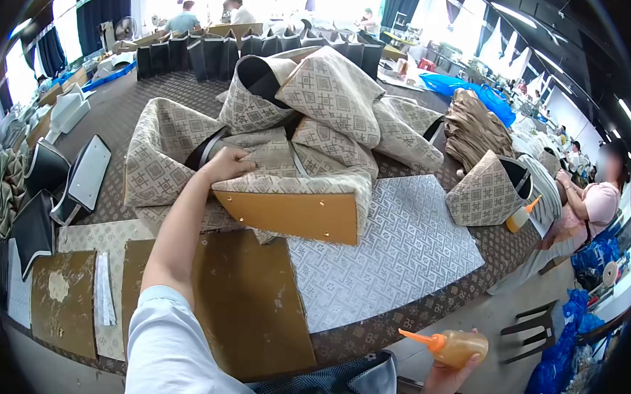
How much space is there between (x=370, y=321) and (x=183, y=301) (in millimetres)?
352

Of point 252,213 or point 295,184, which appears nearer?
point 295,184

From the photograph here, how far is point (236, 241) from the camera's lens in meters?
0.455

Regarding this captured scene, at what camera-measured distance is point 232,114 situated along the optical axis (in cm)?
45.9

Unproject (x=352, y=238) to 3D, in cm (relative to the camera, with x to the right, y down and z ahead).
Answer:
(5.9, 6.6, 35.0)

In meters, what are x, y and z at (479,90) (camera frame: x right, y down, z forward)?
(1.048, -0.672, 0.999)

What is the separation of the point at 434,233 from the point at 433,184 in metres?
0.199

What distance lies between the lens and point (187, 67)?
104.2cm

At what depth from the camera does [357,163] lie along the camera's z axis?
1.717ft

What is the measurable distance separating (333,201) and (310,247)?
19.4 cm

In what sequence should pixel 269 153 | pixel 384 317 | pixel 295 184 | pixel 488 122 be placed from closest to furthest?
pixel 295 184, pixel 384 317, pixel 269 153, pixel 488 122

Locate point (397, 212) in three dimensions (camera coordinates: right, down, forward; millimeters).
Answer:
(226, 43, 583)

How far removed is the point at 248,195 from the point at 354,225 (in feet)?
0.615

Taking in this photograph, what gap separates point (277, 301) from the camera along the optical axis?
389 mm

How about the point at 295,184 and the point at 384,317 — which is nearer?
the point at 295,184

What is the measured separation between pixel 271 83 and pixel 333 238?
446mm

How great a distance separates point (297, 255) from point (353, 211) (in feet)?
0.653

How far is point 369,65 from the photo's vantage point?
106.6cm

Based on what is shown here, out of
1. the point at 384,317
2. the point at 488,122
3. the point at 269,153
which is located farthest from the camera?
the point at 488,122

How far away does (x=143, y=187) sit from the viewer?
0.312m

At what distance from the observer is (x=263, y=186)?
0.360m

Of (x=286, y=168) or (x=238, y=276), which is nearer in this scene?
(x=238, y=276)

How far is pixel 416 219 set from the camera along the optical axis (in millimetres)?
576
